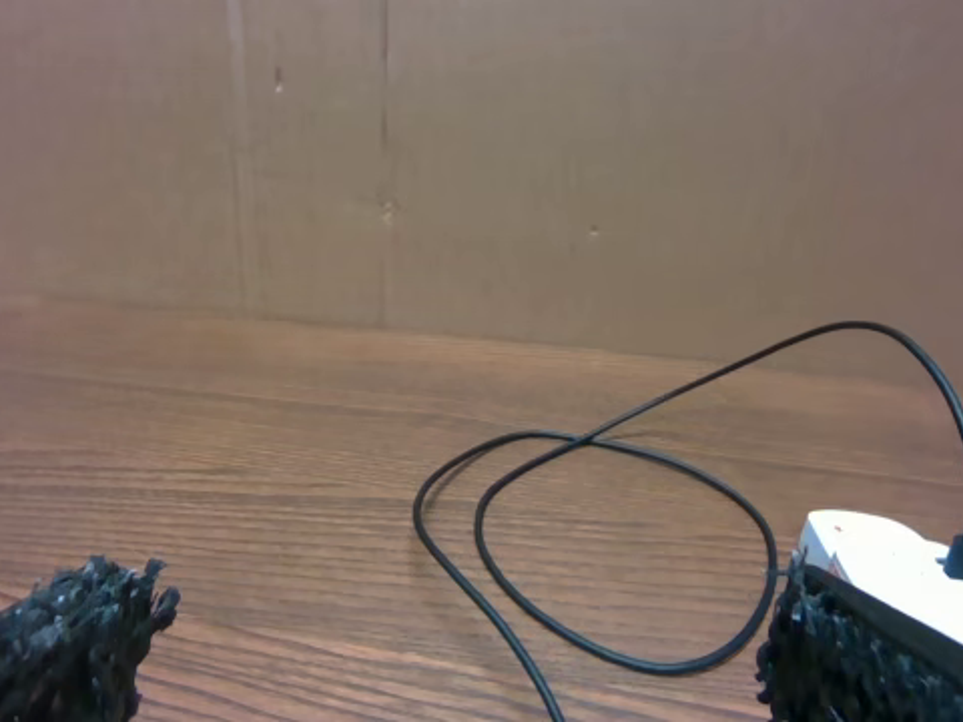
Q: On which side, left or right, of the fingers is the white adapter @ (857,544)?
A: right
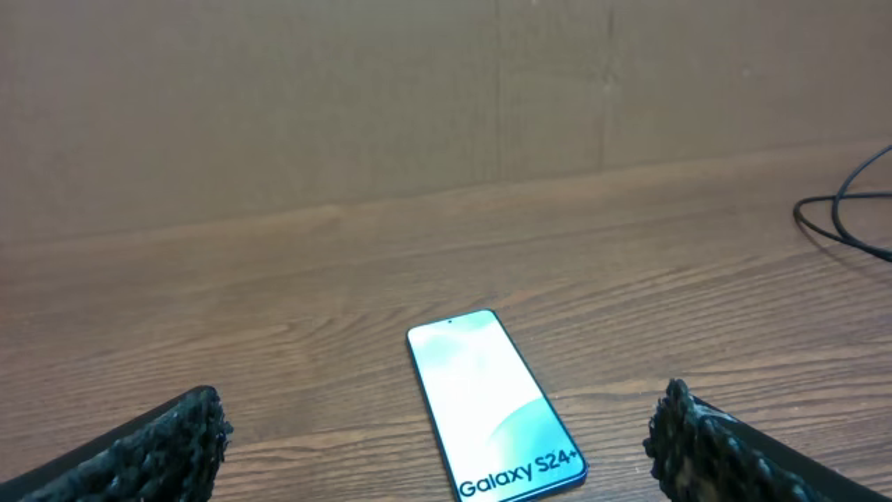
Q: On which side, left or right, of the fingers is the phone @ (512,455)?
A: right
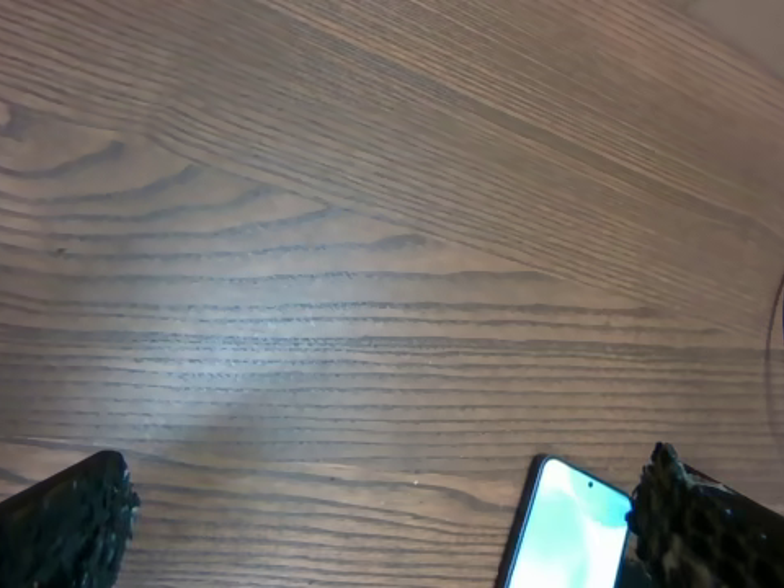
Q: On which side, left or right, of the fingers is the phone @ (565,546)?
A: right
